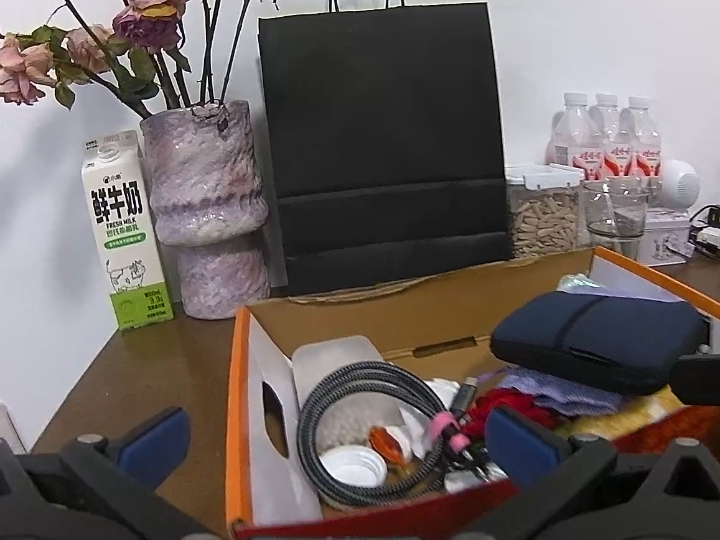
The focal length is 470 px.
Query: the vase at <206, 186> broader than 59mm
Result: Yes
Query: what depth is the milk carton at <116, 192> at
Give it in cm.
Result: Approximately 48.3cm
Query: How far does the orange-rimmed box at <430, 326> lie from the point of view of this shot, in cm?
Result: Approximately 39.4cm
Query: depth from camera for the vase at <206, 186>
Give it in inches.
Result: Approximately 18.1in
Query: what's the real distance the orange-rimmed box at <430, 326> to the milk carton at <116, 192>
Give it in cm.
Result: Approximately 37.6cm
